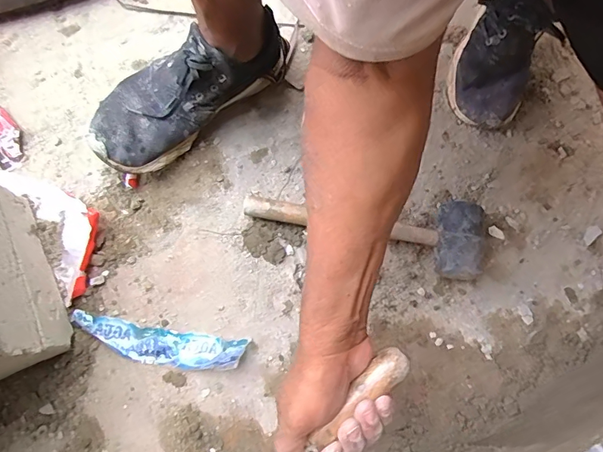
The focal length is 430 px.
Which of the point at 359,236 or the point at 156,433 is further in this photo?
the point at 156,433

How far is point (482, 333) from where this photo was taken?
532mm

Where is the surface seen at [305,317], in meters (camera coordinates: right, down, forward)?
(0.004, 0.079, 0.370)

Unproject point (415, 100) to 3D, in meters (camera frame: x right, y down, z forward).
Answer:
(0.087, -0.096, 0.329)

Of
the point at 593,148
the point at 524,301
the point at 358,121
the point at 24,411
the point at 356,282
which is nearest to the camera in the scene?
the point at 358,121

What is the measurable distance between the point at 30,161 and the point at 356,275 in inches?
17.81

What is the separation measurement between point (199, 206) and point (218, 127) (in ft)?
0.366

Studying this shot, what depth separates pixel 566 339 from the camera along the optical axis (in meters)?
0.534

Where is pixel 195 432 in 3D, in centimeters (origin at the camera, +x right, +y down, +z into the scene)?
(-11.7, 22.9, 47.7)

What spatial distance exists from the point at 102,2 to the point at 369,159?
525 mm

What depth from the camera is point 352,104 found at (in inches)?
12.48

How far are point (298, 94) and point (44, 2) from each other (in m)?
0.371

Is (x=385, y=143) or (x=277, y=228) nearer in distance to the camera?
(x=385, y=143)

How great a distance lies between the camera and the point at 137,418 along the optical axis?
479 millimetres

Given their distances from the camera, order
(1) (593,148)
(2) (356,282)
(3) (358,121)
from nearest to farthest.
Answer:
(3) (358,121)
(2) (356,282)
(1) (593,148)

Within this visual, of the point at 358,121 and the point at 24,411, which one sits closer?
the point at 358,121

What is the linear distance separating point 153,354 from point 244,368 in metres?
0.106

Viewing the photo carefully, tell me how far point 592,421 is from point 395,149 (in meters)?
0.283

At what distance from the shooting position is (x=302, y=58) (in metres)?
0.616

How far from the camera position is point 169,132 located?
510 mm

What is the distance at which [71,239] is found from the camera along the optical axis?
520 mm

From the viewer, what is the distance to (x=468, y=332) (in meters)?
0.533

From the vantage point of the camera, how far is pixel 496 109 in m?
0.590
